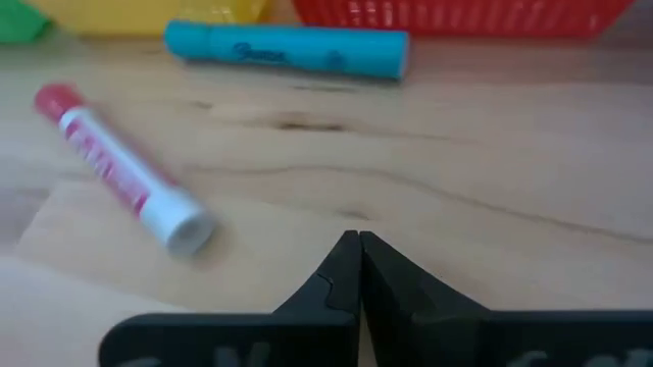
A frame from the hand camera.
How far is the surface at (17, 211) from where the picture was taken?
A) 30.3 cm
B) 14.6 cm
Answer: B
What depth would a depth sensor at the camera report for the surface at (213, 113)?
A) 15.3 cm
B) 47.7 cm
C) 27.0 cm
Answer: A
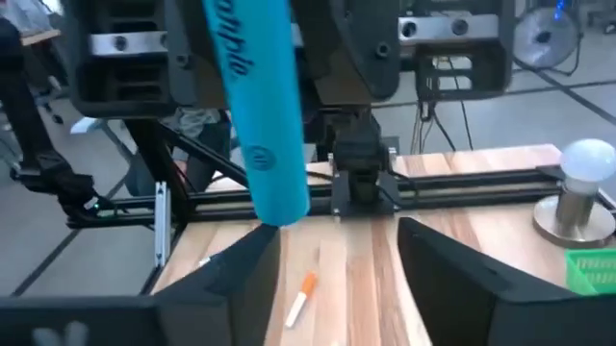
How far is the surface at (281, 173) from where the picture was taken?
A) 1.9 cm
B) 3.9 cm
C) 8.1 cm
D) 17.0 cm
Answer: C
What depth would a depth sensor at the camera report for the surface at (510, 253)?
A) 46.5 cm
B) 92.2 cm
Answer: A
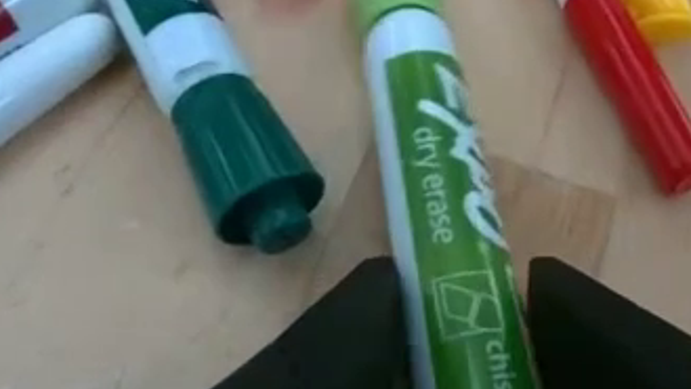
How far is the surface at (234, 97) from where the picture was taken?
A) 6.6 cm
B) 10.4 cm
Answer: B
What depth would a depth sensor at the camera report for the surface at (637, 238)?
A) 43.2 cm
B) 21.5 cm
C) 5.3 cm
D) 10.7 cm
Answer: D
